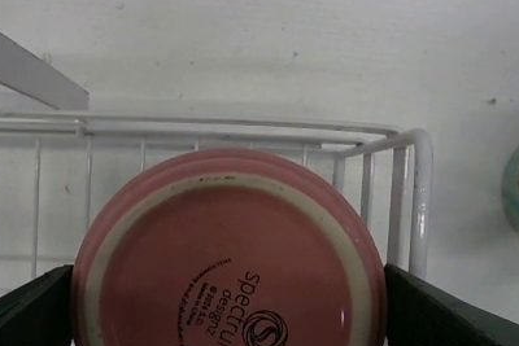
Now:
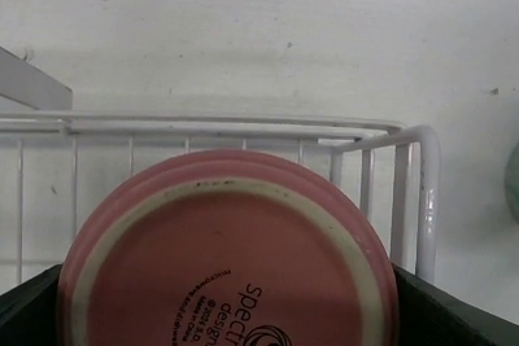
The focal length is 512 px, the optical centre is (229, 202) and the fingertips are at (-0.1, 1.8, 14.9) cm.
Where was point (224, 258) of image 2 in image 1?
[225, 248]
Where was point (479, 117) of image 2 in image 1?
[477, 125]
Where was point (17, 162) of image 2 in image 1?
[34, 162]
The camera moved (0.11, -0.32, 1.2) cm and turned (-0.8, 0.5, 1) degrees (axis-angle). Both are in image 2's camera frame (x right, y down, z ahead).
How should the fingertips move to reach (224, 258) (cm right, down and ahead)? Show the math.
Match in image 1: (225, 248)
Lens distortion: small
Without the rotation = (225, 248) rotated by (0.8, -0.5, -1) degrees = (221, 241)
Parallax in y = 241 - 258 = -17 px
Pixels from centre = 241 - 202 = 39 px
Depth = (focal length · move down - pixels from centre · move ahead) / parallax = (512 · (-0.32) - 39 · 1.2) / (-17) = (-163.84 - 46.8) / (-17) = -210.64 / (-17) = 12.4 cm
Right of the camera = (x - centre x) · depth / focal length = (224 - 229) · 12.4 / 512 = -0.1 cm
Down from the camera = (y - centre y) · depth / focal length = (258 - 202) · 12.4 / 512 = 1.4 cm
Offset = (right, down, depth) - fingertips = (-0.1, 1.4, 12.4) - (-0.1, 1.8, 14.9) = (0.0, -0.4, -2.5) cm
Between the fingers? no
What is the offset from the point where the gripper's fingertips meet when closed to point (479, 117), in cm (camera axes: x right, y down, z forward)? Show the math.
Match in image 1: (477, 125)
Lens distortion: small
Without the rotation = (477, 125) rotated by (0.8, -0.5, -1) degrees = (471, 114)
Parallax in x = 471 - 479 = -8 px, too small to triangulate
Depth ≈ 27.6 cm
Right of the camera = (x - centre x) · depth / focal length = (479 - 229) · 27.6 / 512 = 13.5 cm
Down from the camera = (y - centre y) · depth / focal length = (117 - 202) · 27.6 / 512 = -4.6 cm
Offset = (right, down, depth) - fingertips = (13.5, -4.6, 27.6) - (-0.1, 1.8, 14.9) = (13.6, -6.4, 12.7) cm
Between the fingers? no
